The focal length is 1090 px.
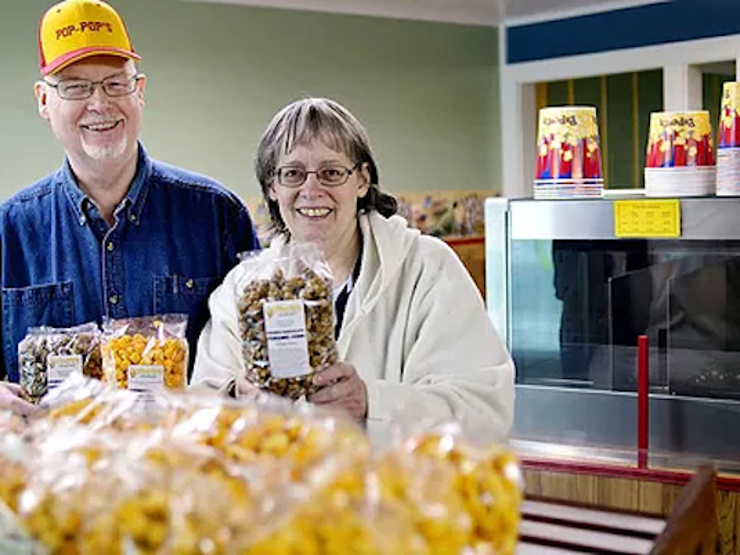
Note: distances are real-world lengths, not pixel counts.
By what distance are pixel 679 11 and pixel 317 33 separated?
189cm

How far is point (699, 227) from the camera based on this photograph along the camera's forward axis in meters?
2.76

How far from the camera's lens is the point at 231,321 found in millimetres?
2158

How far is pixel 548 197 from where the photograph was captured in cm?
301

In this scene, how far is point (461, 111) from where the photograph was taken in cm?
649

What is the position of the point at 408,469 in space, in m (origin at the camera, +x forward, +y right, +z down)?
(1.01, 0.04, 0.18)

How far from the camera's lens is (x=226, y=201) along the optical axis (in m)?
2.42

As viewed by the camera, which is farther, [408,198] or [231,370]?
[408,198]

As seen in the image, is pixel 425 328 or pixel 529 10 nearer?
pixel 425 328

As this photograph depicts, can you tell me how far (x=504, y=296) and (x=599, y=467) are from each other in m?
1.23

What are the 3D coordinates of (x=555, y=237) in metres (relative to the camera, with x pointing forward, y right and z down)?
(2.99, 0.50, -0.11)

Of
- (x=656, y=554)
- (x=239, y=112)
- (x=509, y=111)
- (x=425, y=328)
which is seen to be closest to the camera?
(x=656, y=554)

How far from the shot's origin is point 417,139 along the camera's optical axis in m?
6.23

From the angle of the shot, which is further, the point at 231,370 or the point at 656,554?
the point at 231,370

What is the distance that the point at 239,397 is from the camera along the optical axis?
6.04 ft

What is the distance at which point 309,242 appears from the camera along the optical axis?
6.83 feet

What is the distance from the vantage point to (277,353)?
1774 millimetres

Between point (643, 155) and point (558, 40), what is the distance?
115 cm

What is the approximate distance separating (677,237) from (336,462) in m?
2.00

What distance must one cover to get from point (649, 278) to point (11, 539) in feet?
7.12

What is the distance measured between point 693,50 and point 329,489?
5212 millimetres

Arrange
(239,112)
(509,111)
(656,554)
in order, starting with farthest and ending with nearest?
(509,111) > (239,112) > (656,554)

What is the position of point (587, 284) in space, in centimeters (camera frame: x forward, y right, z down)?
(299, 59, 2)
